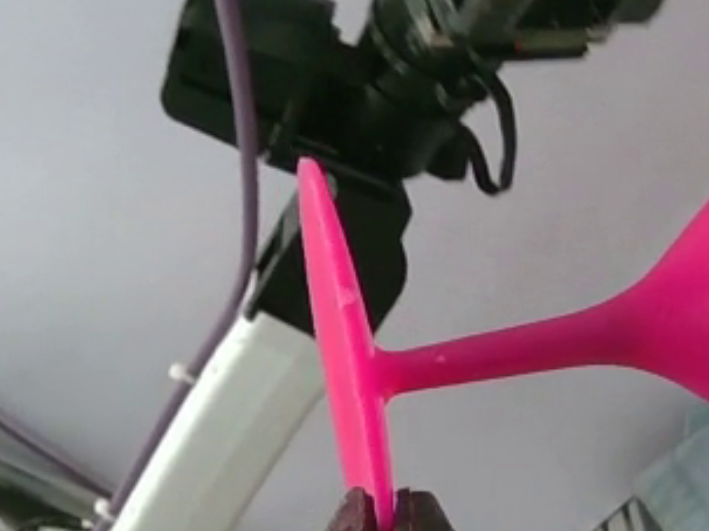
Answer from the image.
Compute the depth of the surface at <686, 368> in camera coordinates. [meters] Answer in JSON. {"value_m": 0.153}
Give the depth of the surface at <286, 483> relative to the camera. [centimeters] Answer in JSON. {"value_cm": 87.5}
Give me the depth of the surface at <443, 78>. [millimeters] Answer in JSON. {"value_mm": 373}
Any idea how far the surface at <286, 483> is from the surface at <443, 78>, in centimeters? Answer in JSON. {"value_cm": 58.5}
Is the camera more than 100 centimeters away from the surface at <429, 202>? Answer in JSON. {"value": false}
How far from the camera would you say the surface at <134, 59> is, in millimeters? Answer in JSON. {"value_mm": 681}
